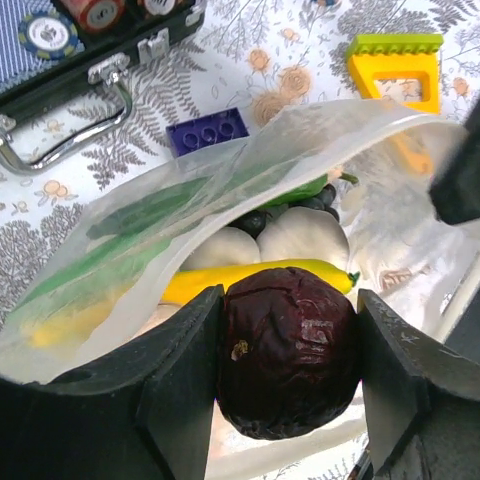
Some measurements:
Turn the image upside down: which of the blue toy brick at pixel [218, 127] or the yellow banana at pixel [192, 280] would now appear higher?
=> The yellow banana.
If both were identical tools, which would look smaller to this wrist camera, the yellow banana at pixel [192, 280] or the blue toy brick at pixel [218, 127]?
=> The blue toy brick.
